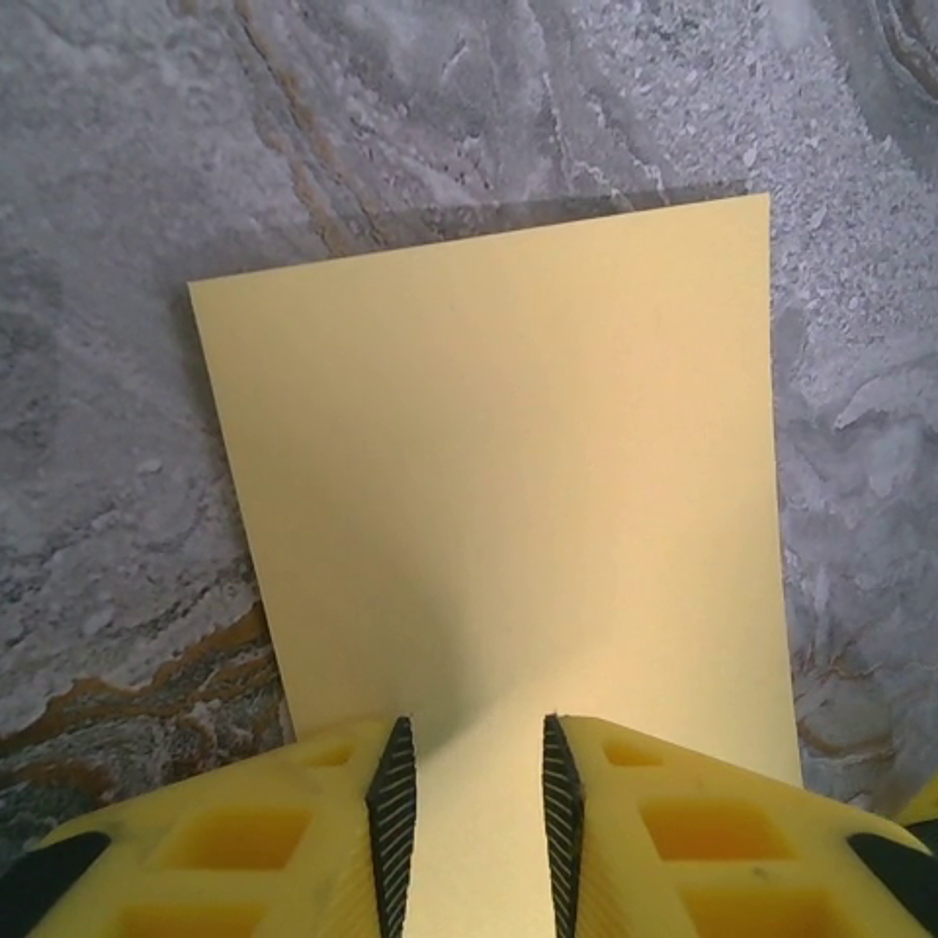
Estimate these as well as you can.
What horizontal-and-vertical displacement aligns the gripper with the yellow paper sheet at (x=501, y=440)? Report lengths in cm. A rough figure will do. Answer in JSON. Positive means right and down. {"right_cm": 0, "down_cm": -3}
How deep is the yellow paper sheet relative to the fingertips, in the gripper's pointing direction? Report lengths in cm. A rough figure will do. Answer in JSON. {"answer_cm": 2}
